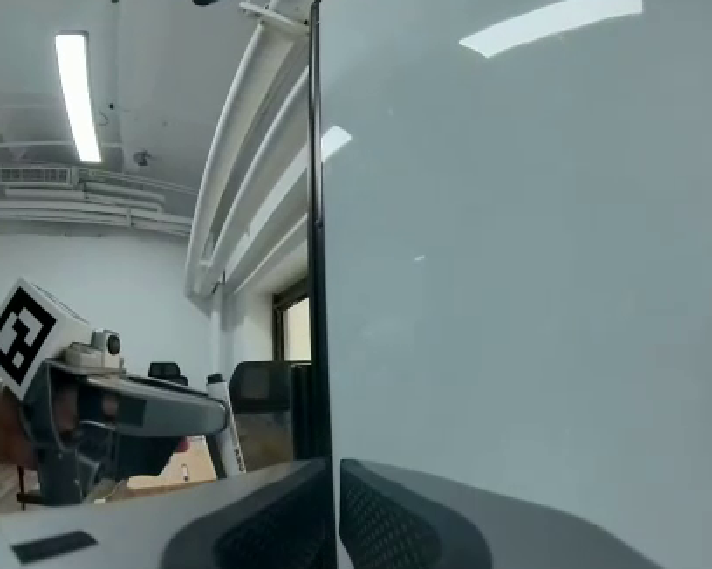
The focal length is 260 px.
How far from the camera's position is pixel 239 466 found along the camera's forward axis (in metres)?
0.16

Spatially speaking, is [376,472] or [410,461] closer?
[376,472]

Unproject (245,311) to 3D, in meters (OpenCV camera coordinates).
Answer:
(-1.031, 0.232, 2.311)

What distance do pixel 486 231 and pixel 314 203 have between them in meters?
0.15

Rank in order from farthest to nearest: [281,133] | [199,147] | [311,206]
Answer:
1. [199,147]
2. [281,133]
3. [311,206]

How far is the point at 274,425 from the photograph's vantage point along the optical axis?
80.5 centimetres

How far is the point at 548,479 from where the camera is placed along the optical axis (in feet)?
0.26

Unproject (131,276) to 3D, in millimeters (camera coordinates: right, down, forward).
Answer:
(-2529, -185, 2431)

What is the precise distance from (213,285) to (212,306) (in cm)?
39.1

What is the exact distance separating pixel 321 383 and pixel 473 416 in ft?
0.38

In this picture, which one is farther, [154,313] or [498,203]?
[154,313]

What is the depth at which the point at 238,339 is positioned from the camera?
243.5cm

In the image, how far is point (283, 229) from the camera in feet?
5.55

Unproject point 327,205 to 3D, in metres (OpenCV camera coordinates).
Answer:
(-0.024, -0.067, 0.222)

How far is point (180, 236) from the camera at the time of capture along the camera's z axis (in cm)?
283.2

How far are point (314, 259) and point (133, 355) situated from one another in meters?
3.25

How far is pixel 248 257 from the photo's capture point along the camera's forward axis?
206.1 centimetres

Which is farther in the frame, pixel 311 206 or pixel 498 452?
pixel 311 206

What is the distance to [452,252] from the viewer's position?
5.35 inches

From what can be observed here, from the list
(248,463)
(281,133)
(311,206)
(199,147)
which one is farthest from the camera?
(199,147)

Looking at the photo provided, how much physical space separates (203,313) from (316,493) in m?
3.28

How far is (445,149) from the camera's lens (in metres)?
0.15

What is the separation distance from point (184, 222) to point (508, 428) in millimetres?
3295
